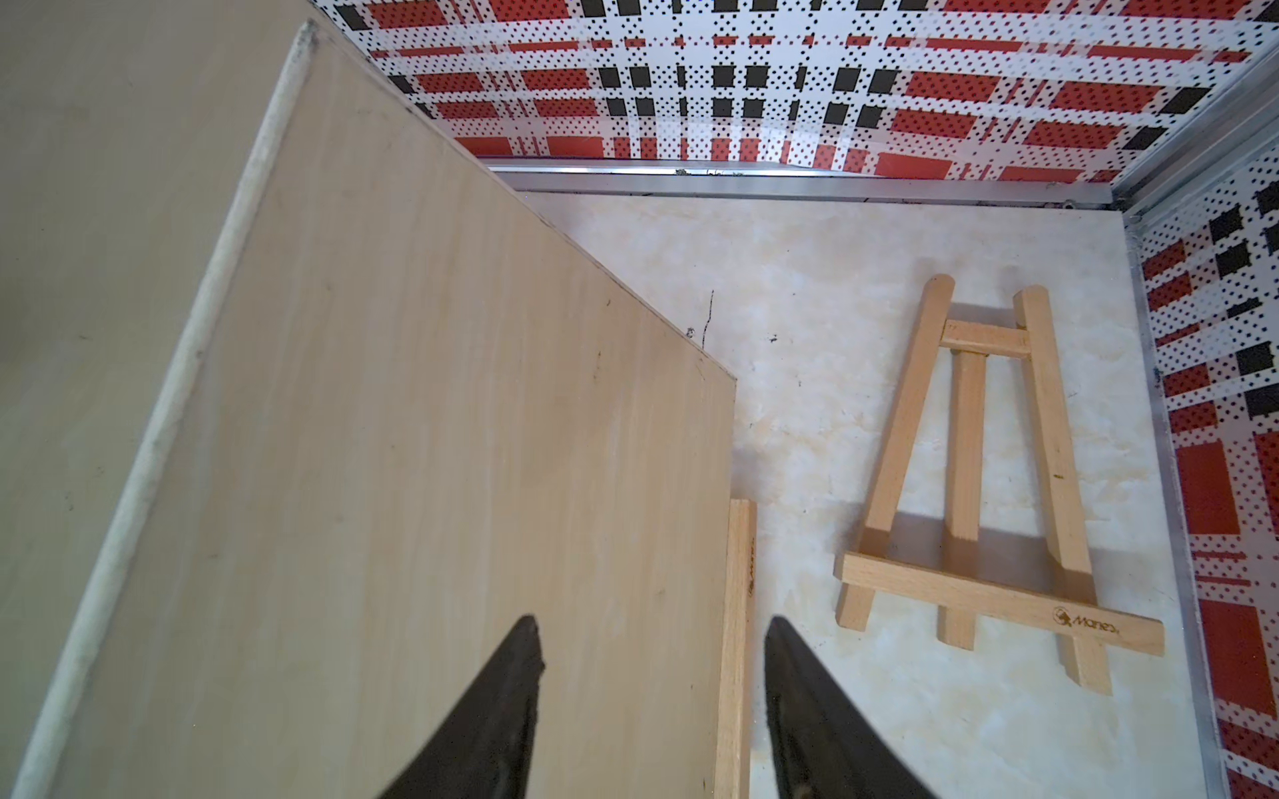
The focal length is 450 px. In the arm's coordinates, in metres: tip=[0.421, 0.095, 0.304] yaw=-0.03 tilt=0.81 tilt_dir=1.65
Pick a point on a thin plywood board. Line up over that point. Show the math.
Thin plywood board: at (450, 456)
Spot straight below the gripper: (678, 593)
Offset right in the image ≈ -0.067 m
Offset up in the image ≈ 0.046 m
Image right, in the arm's axes = (cos(yaw), sin(yaw)) = (cos(-0.03), sin(-0.03)) = (1.000, -0.030)
Image up, in the arm's axes = (-sin(yaw), cos(yaw)) = (0.030, 1.000)
Move = offset right * image right + offset up * image up = -0.067 * (1.000, -0.030) + 0.046 * (0.030, 1.000) = (-0.066, 0.048) m
New position = tip + move = (0.421, 0.095) + (-0.066, 0.048) = (0.355, 0.143) m
Distance to move = sqrt((-0.066)^2 + 0.048^2) = 0.082 m
Lined up before the move (within 0.02 m)? 0.082 >= 0.02, so no
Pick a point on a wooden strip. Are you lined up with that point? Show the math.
Wooden strip: at (1094, 625)
Spot straight below the gripper: (678, 593)
Offset right in the image ≈ 0.265 m
Offset up in the image ≈ -0.018 m
Image right, in the arm's axes = (cos(yaw), sin(yaw)) = (cos(-0.03), sin(-0.03)) = (1.000, -0.030)
Image up, in the arm's axes = (-sin(yaw), cos(yaw)) = (0.030, 1.000)
Move = offset right * image right + offset up * image up = 0.265 * (1.000, -0.030) + (-0.018) * (0.030, 1.000) = (0.264, -0.026) m
New position = tip + move = (0.421, 0.095) + (0.264, -0.026) = (0.685, 0.069) m
Distance to move = sqrt(0.264^2 + (-0.026)^2) = 0.265 m
Lined up (within 0.02 m)? 0.265 >= 0.02, so no
